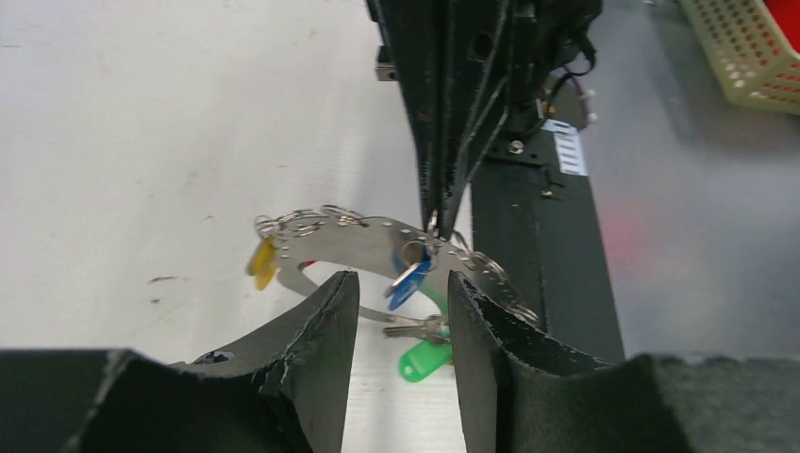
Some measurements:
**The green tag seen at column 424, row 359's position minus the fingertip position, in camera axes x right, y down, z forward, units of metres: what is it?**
(0.015, 0.074, 0.148)

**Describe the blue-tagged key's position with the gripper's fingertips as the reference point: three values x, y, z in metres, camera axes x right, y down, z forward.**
(0.001, 0.009, 0.049)

